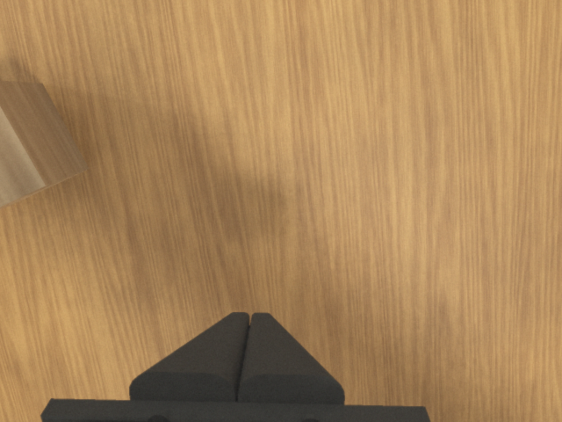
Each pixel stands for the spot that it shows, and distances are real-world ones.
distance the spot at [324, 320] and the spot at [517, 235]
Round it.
About 10 cm
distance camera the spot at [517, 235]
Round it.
About 22 cm
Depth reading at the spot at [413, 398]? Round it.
About 24 cm
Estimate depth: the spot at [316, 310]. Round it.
About 23 cm
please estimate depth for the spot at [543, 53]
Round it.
About 20 cm
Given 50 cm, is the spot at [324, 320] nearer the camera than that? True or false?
True
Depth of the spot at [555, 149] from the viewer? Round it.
About 21 cm
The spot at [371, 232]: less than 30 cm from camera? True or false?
True
